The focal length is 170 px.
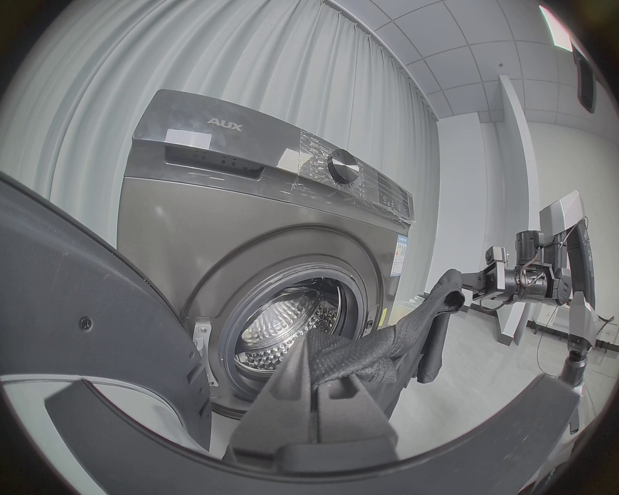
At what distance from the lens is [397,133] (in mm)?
1270

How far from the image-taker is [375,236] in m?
0.351

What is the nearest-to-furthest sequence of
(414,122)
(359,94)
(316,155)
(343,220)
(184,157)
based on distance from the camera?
(184,157) < (316,155) < (343,220) < (359,94) < (414,122)

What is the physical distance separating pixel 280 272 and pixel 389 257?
0.939 feet

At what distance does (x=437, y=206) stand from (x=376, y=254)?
242.7 cm

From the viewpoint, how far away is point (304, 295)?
2.181 feet

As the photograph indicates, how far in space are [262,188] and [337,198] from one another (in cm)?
12.6

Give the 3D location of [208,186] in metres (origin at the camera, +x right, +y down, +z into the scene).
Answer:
(-0.119, -0.072, 0.175)

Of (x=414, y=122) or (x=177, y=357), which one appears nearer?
(x=177, y=357)

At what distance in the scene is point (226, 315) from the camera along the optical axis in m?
0.218

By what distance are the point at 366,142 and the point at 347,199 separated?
3.529 ft

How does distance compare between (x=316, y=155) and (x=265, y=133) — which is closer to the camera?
(x=265, y=133)

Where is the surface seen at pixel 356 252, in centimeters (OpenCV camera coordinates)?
(9.7, 1.4, 33.7)

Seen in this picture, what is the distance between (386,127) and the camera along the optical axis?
116.9 centimetres

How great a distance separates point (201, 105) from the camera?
149mm

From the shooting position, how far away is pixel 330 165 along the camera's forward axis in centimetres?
24.9

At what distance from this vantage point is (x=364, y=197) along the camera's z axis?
0.990 ft

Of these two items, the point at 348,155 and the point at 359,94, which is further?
the point at 359,94

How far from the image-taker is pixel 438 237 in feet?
6.592

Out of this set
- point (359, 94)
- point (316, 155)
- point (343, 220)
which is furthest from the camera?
point (359, 94)

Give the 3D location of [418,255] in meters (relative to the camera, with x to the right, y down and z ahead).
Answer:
(1.311, 0.106, 1.781)

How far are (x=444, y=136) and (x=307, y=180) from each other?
3.205 meters

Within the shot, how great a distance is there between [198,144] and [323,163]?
178mm
